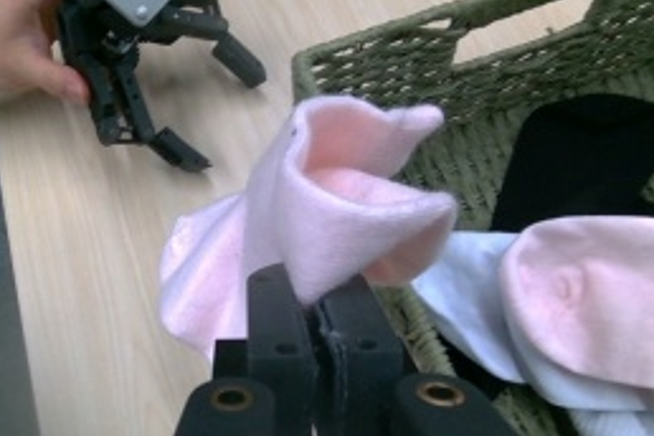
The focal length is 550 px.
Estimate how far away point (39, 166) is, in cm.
40.5
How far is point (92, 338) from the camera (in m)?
0.351
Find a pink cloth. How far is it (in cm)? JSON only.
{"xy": [622, 307], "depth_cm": 25.4}
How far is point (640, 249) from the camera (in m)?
0.249
